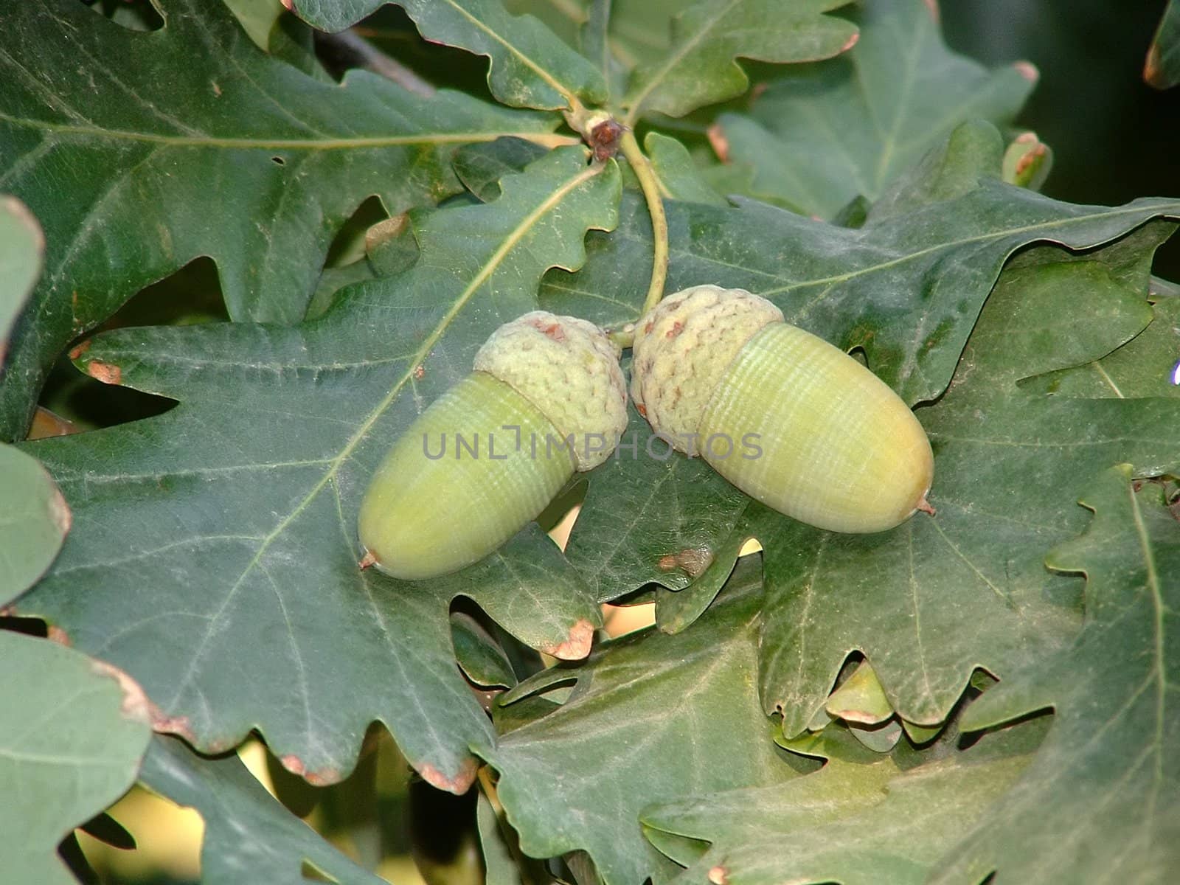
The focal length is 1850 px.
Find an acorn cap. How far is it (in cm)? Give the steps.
Pixel: (690, 354)
Opposite edges: (648, 422), (734, 289)
Size in the image = √((734 − 648)² + (422 − 289)²) = 158 px
True size ≈ 1.5 cm
Distance = focal length × true size ÷ size in the image = 1850 × 1.5 ÷ 158 = 17.6 cm
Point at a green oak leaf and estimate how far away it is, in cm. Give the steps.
Pixel: (300, 493)
Opposite edges: (163, 729), (569, 147)
Size in the image = √((569 − 163)² + (729 − 147)²) = 710 px
True size ≈ 6.6 cm
Distance = focal length × true size ÷ size in the image = 1850 × 6.6 ÷ 710 = 17.2 cm
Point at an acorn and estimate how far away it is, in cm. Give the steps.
Pixel: (780, 411)
Opposite edges: (641, 324), (931, 510)
Size in the image = √((931 − 641)² + (510 − 324)²) = 345 px
True size ≈ 3.1 cm
Distance = focal length × true size ÷ size in the image = 1850 × 3.1 ÷ 345 = 16.6 cm
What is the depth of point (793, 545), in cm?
17.7
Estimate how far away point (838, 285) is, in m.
0.189
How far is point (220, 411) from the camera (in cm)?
18.0
